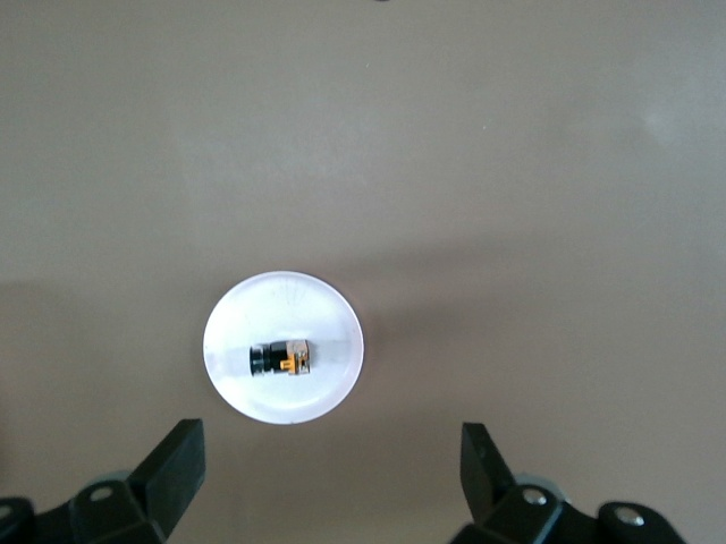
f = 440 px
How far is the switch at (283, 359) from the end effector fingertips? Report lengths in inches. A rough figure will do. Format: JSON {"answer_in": 13}
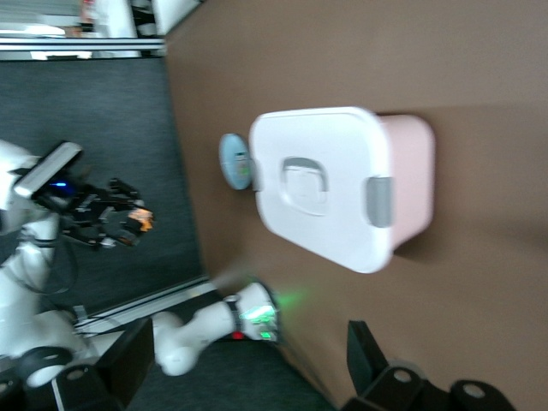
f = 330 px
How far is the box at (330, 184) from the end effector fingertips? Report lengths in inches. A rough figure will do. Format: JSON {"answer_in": 14}
